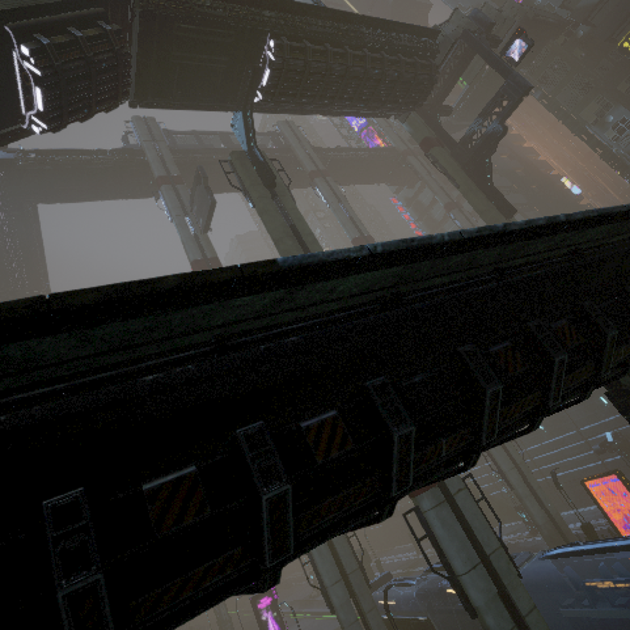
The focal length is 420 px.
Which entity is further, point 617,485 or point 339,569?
point 617,485

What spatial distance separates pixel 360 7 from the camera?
222 ft

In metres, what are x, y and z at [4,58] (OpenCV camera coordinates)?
(-10.76, -8.92, 13.08)

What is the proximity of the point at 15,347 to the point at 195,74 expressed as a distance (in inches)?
811

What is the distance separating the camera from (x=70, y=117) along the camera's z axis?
584 inches

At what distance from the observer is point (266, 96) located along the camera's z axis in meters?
20.5

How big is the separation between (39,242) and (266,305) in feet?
146

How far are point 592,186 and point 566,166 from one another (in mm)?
5668

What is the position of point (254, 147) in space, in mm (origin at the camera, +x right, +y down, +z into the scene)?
(-3172, -8712, 20951)

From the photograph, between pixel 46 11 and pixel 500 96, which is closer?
pixel 46 11

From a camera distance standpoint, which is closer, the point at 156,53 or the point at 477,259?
the point at 477,259

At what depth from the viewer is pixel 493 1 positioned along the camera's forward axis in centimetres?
4743

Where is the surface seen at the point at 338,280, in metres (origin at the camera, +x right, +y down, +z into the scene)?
(0.20, -0.34, 4.00)

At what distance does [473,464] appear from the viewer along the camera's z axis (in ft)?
16.7

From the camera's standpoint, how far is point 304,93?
21714 millimetres

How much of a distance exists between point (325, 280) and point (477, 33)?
32199 millimetres

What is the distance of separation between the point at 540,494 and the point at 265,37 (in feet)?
109

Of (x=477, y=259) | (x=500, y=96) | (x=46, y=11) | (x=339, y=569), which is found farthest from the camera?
(x=500, y=96)

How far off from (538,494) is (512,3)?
4161 cm

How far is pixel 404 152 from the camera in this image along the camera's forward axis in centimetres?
5120

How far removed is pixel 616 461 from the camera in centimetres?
3778

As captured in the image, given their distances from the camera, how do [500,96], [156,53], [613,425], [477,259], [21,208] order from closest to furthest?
[477,259], [156,53], [500,96], [21,208], [613,425]

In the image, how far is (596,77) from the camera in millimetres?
43084
